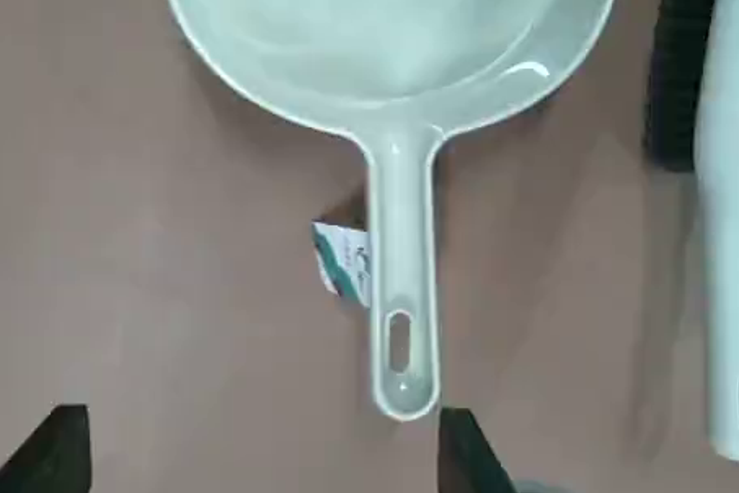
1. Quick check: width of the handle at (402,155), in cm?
2.8
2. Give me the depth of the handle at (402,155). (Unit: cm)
29.5
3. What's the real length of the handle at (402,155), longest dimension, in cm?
13.3
